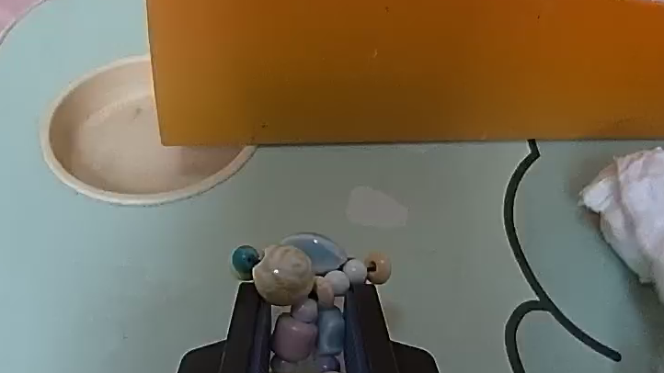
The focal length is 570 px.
> Looking at this photo, what's the depth of the small pastel beaded charm at (281, 275)?
(1) 0.347m (2) 0.196m (3) 0.111m
3
> Before I do anything, I need to know how wide the small pastel beaded charm at (281, 275) is.
(1) 0.011m (2) 0.022m
1
